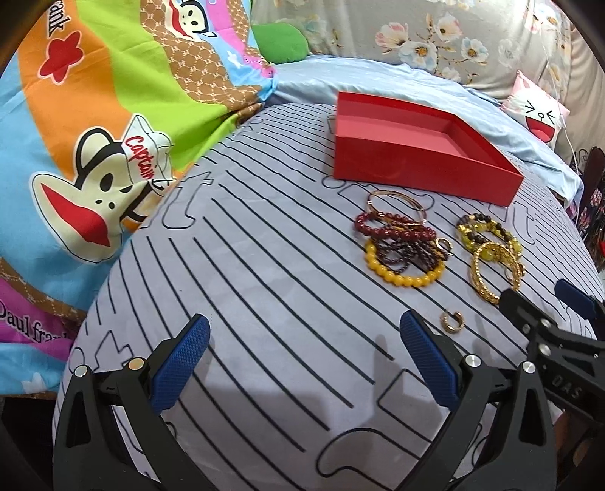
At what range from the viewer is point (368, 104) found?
1.163 feet

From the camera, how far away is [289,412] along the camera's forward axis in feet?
0.331

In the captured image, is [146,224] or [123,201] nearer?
[146,224]

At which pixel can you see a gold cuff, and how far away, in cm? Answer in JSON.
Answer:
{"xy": [488, 271], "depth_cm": 15.6}

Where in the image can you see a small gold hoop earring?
(452, 321)

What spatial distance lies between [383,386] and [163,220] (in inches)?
8.87

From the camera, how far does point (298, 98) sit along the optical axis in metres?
0.501

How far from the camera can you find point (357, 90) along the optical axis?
462 millimetres

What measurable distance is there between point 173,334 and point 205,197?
14.0 cm

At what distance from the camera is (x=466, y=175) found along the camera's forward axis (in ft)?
0.641

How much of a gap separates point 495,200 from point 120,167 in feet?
1.530

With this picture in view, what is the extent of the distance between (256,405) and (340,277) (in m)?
0.100

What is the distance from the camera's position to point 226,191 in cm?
22.2

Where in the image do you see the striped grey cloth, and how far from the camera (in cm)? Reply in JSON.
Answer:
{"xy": [264, 264], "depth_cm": 16.6}

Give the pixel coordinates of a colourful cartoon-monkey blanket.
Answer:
[95, 151]

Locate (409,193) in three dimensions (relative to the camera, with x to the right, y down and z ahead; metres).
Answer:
(0.112, -0.055, 0.222)

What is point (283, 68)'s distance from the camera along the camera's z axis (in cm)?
66.9

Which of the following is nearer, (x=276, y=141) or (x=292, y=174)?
(x=292, y=174)

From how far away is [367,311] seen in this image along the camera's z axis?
0.141m

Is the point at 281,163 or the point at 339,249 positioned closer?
the point at 339,249

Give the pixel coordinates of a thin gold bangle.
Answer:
(395, 199)

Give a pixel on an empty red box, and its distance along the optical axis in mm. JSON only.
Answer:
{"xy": [420, 166], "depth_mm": 202}

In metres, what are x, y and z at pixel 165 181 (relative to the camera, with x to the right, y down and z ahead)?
(-0.199, -0.093, 0.287)
